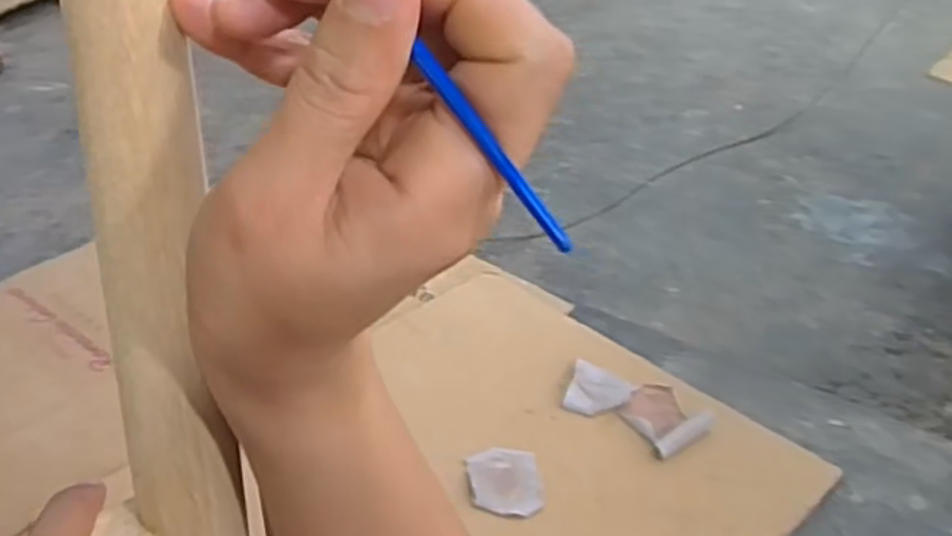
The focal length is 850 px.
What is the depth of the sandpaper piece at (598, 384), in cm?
144.1
